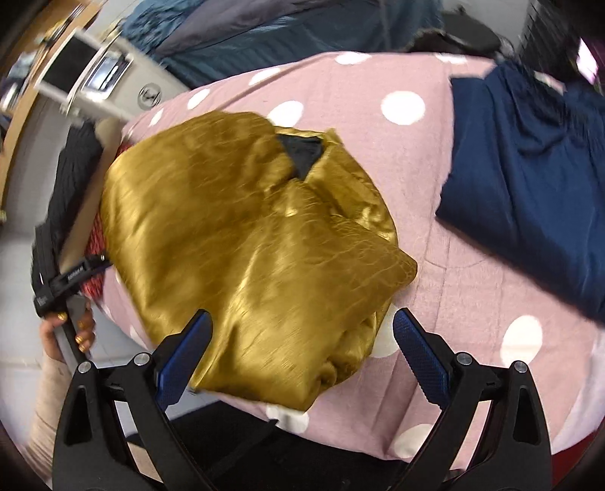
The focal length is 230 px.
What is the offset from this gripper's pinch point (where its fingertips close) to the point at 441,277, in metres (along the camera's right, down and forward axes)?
(0.173, 0.006, 0.123)

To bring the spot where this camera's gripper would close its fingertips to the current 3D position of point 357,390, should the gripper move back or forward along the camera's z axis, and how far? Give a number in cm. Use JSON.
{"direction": "forward", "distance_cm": 12.9}

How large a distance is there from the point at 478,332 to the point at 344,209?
0.23 meters

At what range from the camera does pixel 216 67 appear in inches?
41.60

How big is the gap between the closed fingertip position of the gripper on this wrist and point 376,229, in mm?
157

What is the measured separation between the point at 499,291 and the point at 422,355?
239mm

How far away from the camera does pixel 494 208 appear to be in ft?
0.61

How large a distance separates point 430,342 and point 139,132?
96.4cm

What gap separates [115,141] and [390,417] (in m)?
0.86

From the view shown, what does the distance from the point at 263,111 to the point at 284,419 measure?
1.813 ft

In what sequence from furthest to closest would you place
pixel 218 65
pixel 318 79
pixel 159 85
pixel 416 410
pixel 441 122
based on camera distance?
pixel 218 65, pixel 159 85, pixel 318 79, pixel 441 122, pixel 416 410

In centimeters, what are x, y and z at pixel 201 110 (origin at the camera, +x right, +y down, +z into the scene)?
(-26.6, -35.1, 49.4)

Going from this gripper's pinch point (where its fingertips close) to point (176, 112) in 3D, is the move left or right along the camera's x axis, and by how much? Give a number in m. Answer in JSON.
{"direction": "left", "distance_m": 0.387}

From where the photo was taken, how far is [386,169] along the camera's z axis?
11.96 inches

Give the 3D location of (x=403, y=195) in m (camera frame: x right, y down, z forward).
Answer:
(0.136, -0.066, 0.289)

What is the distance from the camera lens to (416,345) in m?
0.09

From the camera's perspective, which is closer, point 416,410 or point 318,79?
point 416,410

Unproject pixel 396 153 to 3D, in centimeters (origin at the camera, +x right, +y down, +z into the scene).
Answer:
(13.7, -13.3, 30.2)

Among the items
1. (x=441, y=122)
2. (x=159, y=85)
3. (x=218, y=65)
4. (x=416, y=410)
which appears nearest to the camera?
(x=416, y=410)

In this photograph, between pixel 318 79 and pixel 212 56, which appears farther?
pixel 212 56

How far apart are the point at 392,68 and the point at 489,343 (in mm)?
491

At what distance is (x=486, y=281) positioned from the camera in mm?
223

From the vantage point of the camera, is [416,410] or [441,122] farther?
[441,122]

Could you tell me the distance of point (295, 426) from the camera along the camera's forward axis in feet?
0.89

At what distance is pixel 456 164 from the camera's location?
0.740ft

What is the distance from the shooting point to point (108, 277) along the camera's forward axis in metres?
0.51

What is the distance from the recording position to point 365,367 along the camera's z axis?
0.26m
